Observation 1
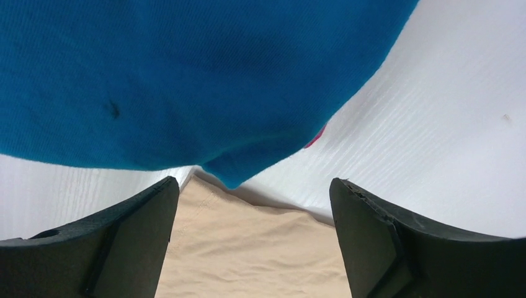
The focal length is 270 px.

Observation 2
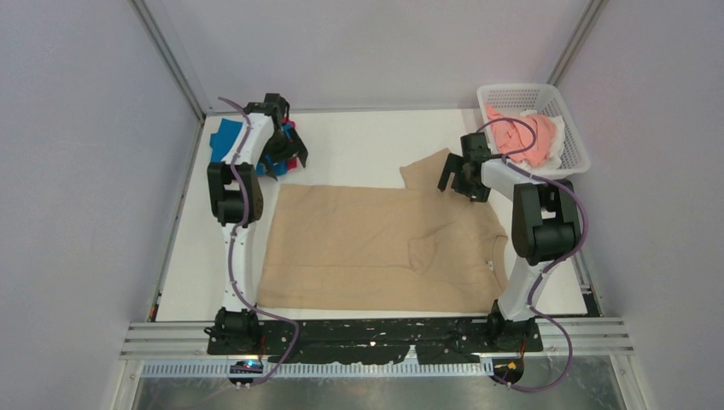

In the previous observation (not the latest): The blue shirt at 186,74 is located 3.3 in from the end effector's fingertips.
